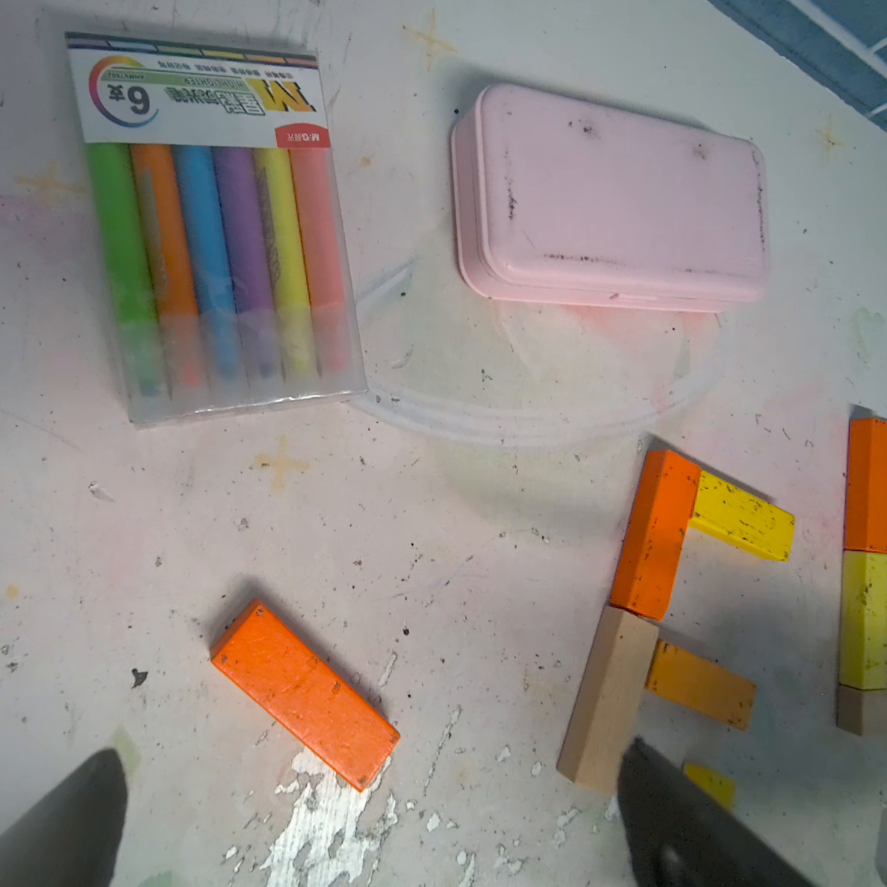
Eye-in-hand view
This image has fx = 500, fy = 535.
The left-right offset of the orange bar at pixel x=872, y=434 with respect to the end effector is 35.6 cm right.
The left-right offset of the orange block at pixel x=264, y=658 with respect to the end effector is 4.4 cm left.
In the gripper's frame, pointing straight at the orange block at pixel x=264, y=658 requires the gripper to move down.
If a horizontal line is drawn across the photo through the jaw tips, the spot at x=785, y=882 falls below it.
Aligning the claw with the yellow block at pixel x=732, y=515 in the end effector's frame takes 21.9 cm right and 7.3 cm down.
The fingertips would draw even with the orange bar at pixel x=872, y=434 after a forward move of 26.6 cm.
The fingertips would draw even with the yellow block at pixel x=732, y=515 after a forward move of 19.6 cm.
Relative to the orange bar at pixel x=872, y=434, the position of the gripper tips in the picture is lower.
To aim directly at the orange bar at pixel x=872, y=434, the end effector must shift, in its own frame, down.
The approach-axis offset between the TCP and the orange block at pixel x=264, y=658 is 8.9 cm.
